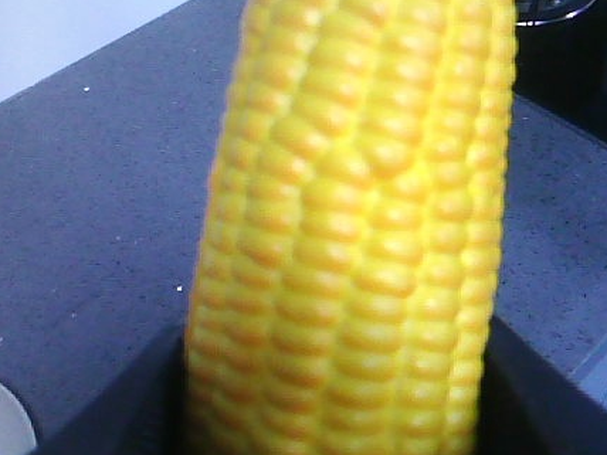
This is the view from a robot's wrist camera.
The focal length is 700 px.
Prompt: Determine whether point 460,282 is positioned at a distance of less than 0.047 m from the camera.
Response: No

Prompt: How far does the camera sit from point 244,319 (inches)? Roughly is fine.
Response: About 4 in

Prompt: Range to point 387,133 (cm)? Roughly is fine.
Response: About 9 cm

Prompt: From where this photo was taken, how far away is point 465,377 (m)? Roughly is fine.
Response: About 0.10 m

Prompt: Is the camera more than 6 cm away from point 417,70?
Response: Yes

